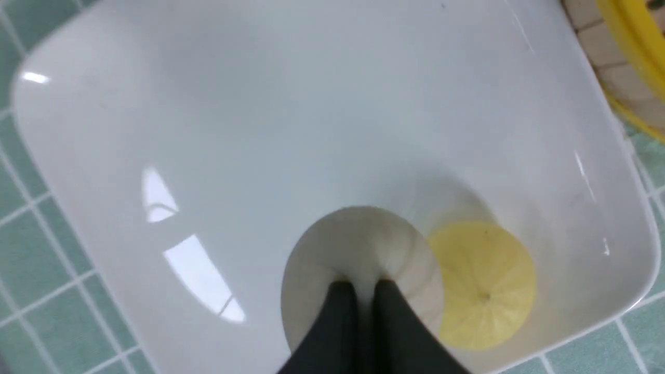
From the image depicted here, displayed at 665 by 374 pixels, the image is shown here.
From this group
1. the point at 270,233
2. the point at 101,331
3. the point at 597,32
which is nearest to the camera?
the point at 597,32

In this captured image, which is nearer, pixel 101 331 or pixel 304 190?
pixel 304 190

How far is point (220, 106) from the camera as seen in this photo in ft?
0.768

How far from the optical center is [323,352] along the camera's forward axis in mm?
82

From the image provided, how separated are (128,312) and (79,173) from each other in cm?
7.8

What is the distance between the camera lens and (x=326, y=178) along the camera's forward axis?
23.3 centimetres

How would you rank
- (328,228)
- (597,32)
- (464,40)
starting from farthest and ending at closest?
(464,40) > (597,32) > (328,228)

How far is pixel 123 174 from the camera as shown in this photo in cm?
24.3

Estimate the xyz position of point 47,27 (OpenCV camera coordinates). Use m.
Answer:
(-0.152, -0.087, 0.243)

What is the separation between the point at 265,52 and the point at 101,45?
79mm

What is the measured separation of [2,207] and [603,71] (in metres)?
0.304

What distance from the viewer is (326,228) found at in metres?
0.122

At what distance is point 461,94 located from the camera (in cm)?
22.0

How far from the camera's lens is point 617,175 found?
0.659 ft

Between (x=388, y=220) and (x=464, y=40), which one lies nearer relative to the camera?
(x=388, y=220)

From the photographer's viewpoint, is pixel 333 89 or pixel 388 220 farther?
pixel 333 89

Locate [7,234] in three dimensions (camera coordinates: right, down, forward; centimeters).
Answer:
(-18.3, 2.1, 25.8)

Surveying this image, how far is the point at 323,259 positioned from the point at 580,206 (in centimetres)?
14.9

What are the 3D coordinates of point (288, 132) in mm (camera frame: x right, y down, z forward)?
(-27, -31, 232)

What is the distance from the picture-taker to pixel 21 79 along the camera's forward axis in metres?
0.229

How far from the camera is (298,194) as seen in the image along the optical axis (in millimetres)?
235

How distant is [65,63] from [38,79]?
1.6cm

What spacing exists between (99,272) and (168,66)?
115mm
